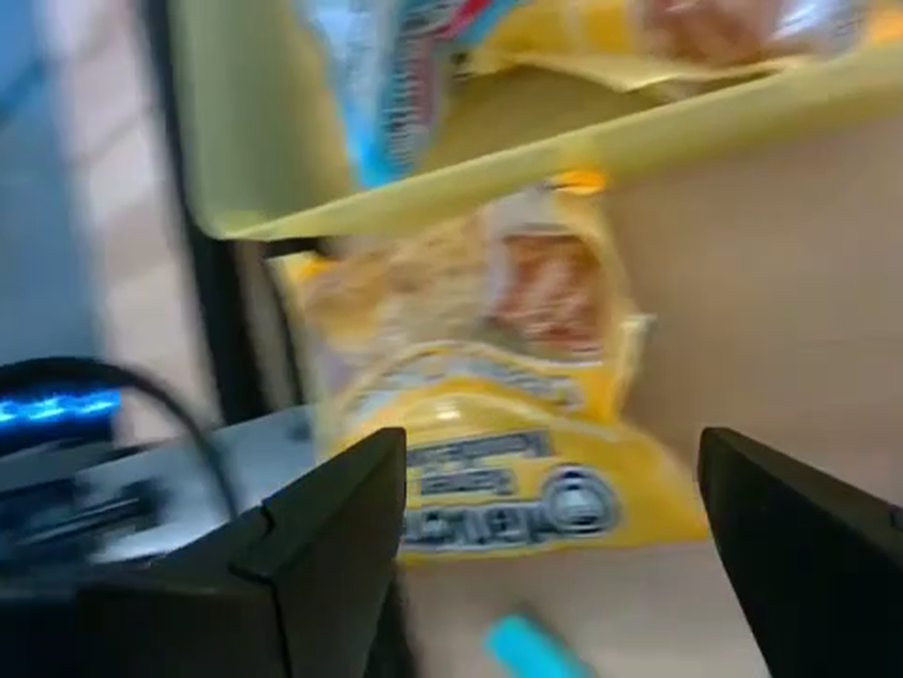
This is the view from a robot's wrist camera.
required lateral move for the packet at (x=473, y=322):
left
jaw tips to the yellow tray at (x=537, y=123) forward along the gripper's pointing direction (inches):
5
the yellow tray offset above or below gripper aim (wrist camera) (inches; use signs: + is up):
2
